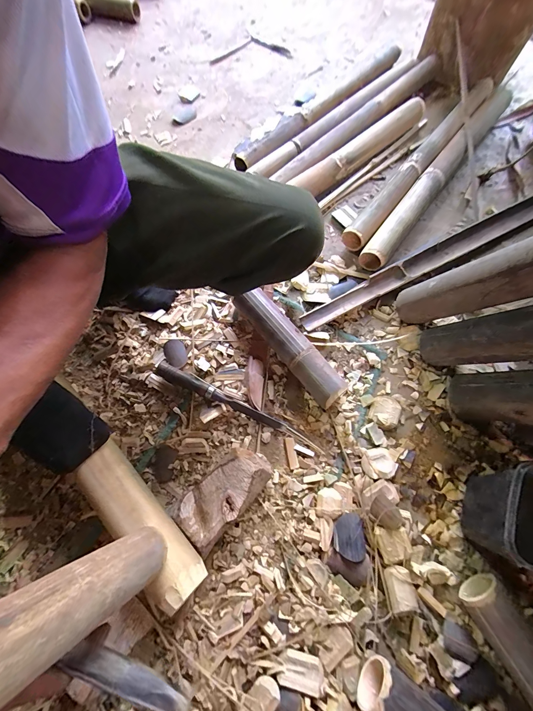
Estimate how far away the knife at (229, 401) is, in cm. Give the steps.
Edge pixels: (155, 368), (323, 452)
Actual size parallel to the image plane ≈ 32.1 cm
Apparent size = √((323 - 155)² + (452 - 368)²) = 188 px
Focal length ≈ 290 px
Distance from the camera = focal length × actual size / apparent size = 290 × 32.1 / 188 = 49.5 cm
